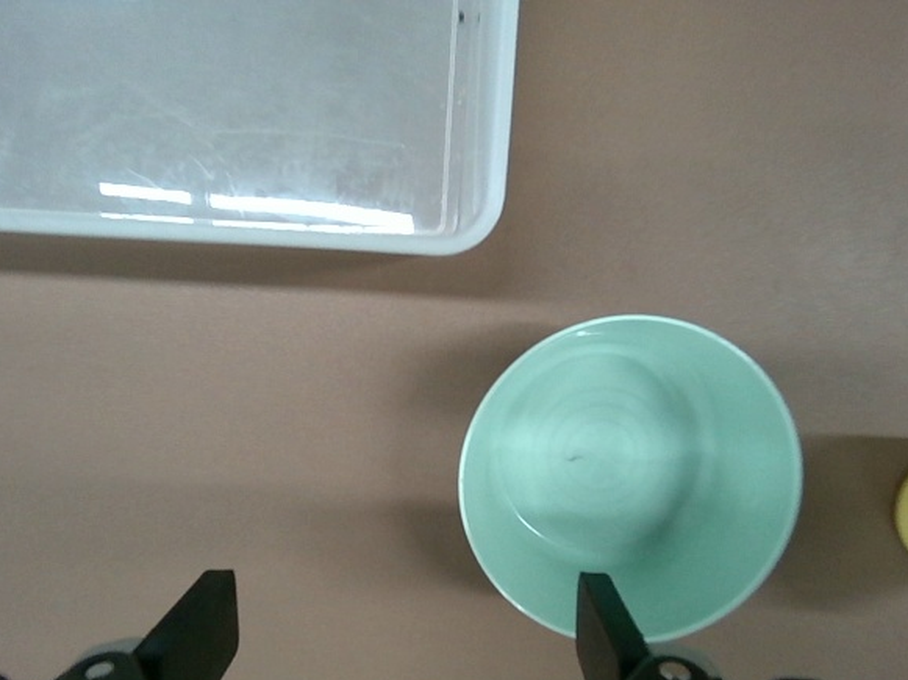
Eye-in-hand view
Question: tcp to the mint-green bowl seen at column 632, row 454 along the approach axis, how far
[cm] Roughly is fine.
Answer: 9 centimetres.

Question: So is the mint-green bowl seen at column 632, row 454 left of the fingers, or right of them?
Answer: Right.

